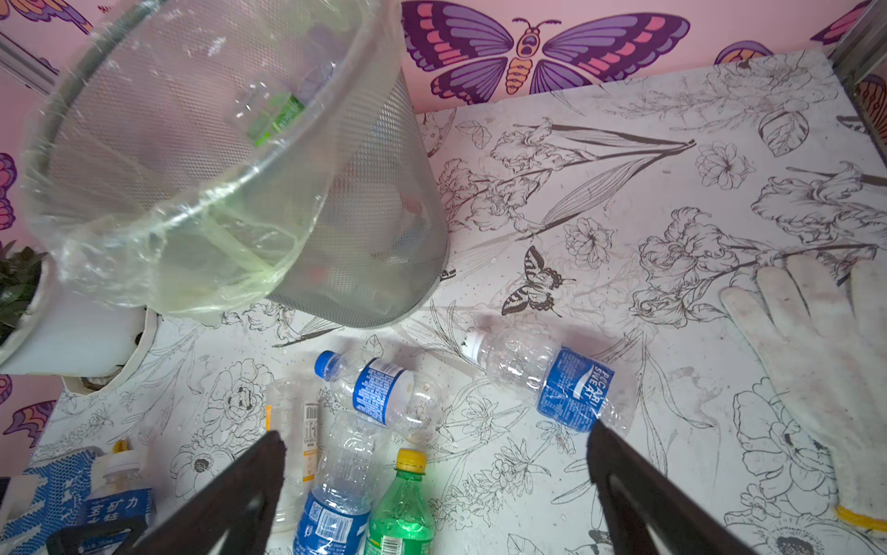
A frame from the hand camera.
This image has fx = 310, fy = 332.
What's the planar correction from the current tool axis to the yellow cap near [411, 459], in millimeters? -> 25 mm left; 203 mm down.
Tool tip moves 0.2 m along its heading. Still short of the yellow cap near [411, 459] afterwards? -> No.
